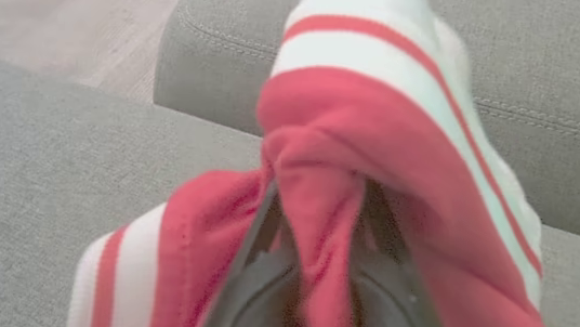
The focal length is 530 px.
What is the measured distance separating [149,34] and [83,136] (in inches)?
29.43

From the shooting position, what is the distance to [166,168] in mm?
291

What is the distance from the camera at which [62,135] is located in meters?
0.309

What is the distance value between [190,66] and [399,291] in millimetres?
405

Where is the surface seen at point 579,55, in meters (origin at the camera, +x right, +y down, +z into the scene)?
(0.213, -0.079, 0.377)

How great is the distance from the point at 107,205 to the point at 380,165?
0.212 m

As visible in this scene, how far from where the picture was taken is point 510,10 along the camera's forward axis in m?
0.406

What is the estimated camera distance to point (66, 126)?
0.316 meters

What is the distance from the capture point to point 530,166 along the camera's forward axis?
1.229 ft

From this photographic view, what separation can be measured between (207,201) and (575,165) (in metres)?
0.341

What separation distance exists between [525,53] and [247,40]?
0.703ft

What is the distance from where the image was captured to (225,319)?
69 mm

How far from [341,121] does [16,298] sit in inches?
7.94

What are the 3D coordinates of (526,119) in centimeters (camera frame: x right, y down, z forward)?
(16.7, -3.1, 36.8)

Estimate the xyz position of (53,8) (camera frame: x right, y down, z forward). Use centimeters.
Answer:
(-47.1, -31.0, 107.0)

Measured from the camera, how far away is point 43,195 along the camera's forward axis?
271mm

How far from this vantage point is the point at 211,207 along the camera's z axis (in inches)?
3.94

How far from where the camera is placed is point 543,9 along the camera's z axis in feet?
1.325
